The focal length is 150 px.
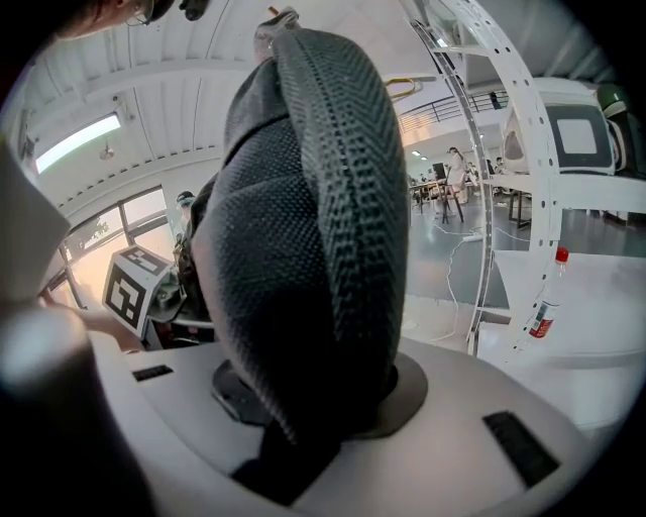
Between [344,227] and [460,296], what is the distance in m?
1.219

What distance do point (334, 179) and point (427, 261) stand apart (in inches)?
66.80

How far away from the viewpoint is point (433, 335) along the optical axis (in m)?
0.884

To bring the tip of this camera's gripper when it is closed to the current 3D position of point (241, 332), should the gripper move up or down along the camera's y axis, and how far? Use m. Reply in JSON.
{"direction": "up", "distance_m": 0.023}

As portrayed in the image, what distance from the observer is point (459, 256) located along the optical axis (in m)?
1.189

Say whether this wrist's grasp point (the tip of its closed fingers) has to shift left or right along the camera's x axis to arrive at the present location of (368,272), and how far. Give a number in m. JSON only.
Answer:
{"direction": "right", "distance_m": 0.021}

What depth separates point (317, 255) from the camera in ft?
0.165

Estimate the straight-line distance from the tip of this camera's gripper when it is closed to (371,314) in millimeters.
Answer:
71

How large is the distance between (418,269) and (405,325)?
54.1 cm

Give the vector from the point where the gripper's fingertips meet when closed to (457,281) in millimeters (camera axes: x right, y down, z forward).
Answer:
(1038, 161, 822)

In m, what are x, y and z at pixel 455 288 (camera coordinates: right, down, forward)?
(0.960, 0.253, 0.879)

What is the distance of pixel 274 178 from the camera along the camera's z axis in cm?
5.0

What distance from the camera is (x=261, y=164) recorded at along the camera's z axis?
0.163 ft

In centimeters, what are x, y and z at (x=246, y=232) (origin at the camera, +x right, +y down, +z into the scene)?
(-2.6, -0.7, 4.8)

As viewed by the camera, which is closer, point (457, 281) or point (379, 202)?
point (379, 202)

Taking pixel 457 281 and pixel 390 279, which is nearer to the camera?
pixel 390 279

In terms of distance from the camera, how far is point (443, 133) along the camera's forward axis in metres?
3.078

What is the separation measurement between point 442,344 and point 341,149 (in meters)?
1.286

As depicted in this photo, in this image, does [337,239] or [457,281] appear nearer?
[337,239]

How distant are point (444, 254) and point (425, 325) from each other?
0.810 m

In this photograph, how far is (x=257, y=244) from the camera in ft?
0.159

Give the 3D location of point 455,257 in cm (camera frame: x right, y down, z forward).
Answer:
(129.9, 4.6, 120.9)

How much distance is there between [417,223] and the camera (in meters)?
2.662

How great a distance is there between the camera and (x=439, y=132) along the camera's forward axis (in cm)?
317.4

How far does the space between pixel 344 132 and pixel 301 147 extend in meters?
0.016
